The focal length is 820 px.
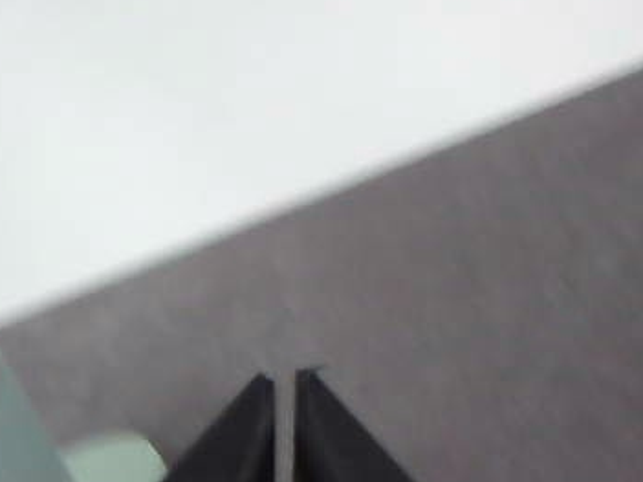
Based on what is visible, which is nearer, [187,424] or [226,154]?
[187,424]

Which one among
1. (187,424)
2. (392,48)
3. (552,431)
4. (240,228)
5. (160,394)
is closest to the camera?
(552,431)

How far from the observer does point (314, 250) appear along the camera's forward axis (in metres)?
0.649

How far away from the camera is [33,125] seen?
749 millimetres

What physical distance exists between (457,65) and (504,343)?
34.4 cm

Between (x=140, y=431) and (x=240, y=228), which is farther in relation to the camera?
(x=240, y=228)

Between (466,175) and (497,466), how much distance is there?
0.332 m

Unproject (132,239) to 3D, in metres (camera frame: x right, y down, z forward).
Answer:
(-0.183, -0.002, 0.791)

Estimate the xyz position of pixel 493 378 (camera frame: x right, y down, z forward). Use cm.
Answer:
(8.5, 6.8, 41.7)

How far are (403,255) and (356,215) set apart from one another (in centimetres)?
10.6

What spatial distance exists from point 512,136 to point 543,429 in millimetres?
367

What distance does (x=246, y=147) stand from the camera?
2.462ft

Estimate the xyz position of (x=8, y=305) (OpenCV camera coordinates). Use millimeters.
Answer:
(-316, 65, 826)

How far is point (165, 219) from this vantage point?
781 mm

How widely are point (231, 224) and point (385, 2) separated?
0.248 m

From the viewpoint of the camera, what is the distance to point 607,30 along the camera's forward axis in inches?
27.48

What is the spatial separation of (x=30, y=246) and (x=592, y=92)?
538 mm

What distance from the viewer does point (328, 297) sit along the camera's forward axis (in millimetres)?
567

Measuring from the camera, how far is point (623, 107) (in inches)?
25.63

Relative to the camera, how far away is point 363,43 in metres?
0.708

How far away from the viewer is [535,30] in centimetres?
70.0

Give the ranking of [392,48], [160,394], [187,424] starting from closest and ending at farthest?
[187,424], [160,394], [392,48]
